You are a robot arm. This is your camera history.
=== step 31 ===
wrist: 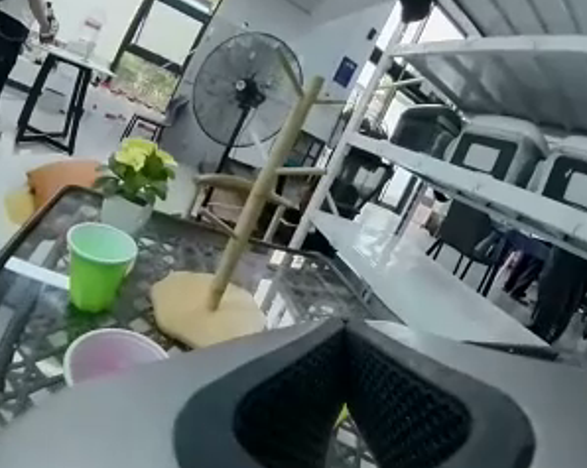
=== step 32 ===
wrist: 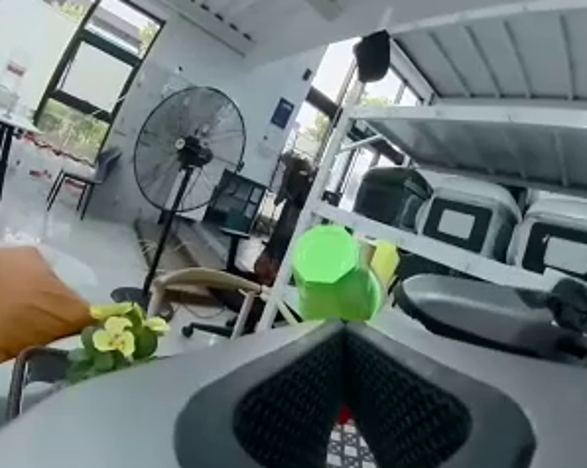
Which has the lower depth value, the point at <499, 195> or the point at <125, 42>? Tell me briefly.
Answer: The point at <499, 195> is nearer the lens.
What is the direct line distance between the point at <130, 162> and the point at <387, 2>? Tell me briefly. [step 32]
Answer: Looks like 306.9 centimeters.
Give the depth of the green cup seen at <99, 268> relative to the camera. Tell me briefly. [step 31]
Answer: I'd say 28.0 centimeters.
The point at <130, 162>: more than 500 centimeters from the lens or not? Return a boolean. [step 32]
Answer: False
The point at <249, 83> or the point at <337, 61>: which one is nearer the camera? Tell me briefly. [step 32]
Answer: The point at <249, 83>, by the look of it.
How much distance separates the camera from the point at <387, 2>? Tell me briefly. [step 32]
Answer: 185.9 centimeters, roughly.
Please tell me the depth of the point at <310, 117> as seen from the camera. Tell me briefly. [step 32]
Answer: The point at <310, 117> sits about 479.8 centimeters away.
